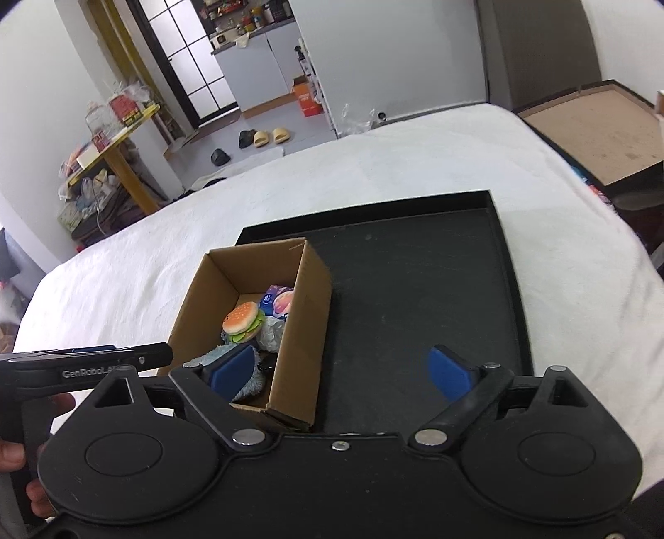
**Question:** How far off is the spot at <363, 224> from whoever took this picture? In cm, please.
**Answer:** 47.4 cm

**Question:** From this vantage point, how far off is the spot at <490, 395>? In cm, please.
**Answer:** 7.1 cm

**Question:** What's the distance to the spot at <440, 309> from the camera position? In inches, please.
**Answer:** 13.8 in

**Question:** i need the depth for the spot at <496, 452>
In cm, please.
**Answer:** 4.8 cm

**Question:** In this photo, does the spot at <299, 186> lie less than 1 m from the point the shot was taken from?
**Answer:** yes

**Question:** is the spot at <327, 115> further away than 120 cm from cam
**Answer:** yes

